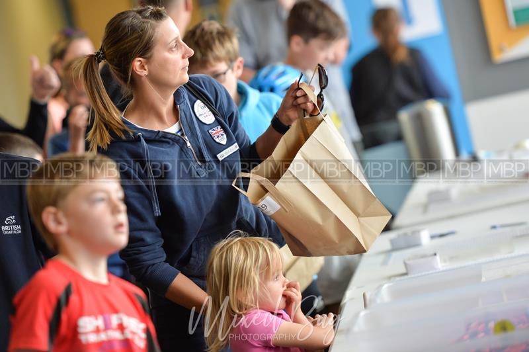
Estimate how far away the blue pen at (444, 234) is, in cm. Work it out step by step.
Edges: (430, 237), (456, 232)
True size parallel to the image plane ~ 7.6 cm
Apparent size = sqrt((456 - 430)**2 + (237 - 232)**2) = 26 px
Focal length ~ 3080 px
Distance from the camera = focal length * true size / apparent size = 3080 * 7.6 / 26 = 900.3 cm
